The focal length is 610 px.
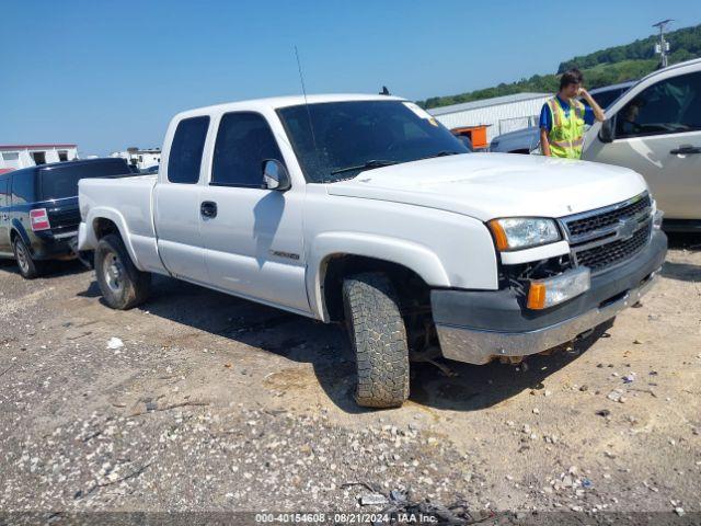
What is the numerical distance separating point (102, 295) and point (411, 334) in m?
4.99

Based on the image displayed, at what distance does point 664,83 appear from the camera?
5.84 m

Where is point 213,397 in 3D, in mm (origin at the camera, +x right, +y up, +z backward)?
(-938, -916, -4129)

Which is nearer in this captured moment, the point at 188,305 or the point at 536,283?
the point at 536,283

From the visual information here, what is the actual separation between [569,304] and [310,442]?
5.25 ft

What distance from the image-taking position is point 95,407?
13.9 feet

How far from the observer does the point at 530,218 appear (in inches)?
118

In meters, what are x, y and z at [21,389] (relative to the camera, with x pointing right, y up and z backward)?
(-2.58, -0.99, -4.73)

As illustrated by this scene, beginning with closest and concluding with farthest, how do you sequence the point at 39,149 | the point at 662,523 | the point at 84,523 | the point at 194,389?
the point at 662,523 < the point at 84,523 < the point at 194,389 < the point at 39,149

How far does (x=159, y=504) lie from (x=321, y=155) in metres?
2.31

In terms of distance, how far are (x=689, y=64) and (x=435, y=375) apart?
4103mm

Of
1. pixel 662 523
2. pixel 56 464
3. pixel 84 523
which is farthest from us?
pixel 56 464

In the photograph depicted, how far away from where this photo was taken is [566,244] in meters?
3.05

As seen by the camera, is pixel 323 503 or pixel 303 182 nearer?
pixel 323 503

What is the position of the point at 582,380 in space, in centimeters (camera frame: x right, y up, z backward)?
(143, -72, -372)

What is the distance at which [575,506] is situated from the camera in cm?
267

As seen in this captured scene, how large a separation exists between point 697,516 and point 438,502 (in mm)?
1081

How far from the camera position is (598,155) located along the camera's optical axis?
6.25m

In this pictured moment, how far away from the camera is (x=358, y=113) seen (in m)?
4.49

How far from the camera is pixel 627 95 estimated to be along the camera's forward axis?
6.09m

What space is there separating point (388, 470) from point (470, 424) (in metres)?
0.60

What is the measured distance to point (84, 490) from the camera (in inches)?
129
